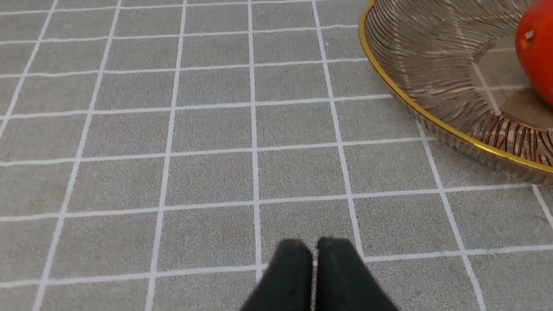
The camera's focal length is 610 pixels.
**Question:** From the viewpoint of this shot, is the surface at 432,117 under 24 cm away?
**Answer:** No.

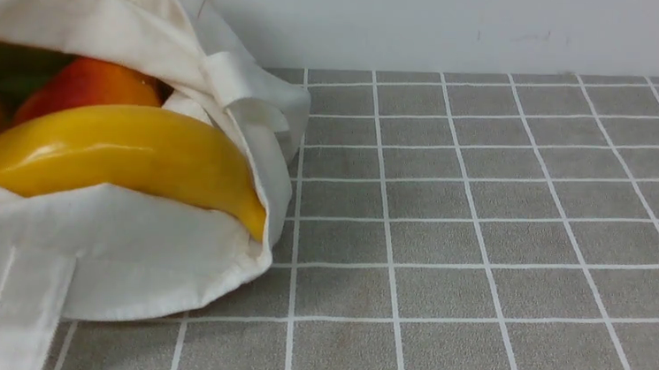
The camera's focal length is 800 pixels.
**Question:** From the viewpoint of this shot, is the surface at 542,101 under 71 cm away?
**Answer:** Yes.

